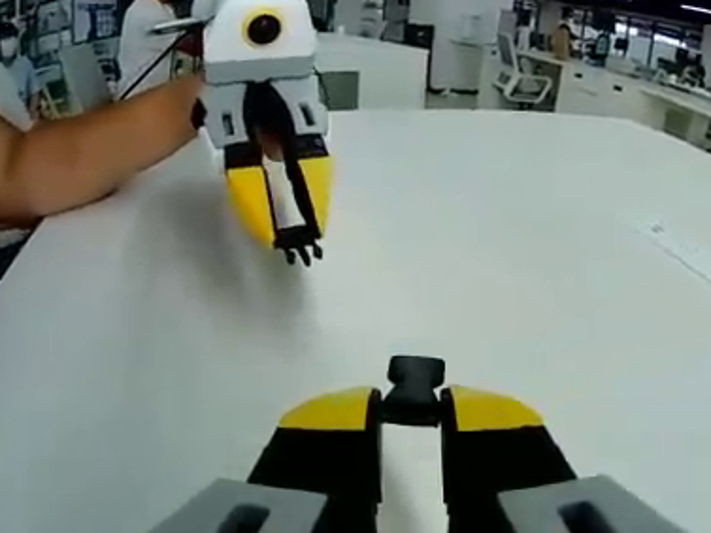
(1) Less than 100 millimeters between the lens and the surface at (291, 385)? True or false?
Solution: false
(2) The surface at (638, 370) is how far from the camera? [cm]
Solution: 17.9 centimeters
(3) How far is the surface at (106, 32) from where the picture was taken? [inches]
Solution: 175.9 inches
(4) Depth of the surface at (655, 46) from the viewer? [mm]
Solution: 3328 millimeters
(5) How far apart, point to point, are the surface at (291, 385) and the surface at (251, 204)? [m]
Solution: 0.094 meters
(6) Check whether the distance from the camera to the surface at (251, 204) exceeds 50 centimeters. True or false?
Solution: false
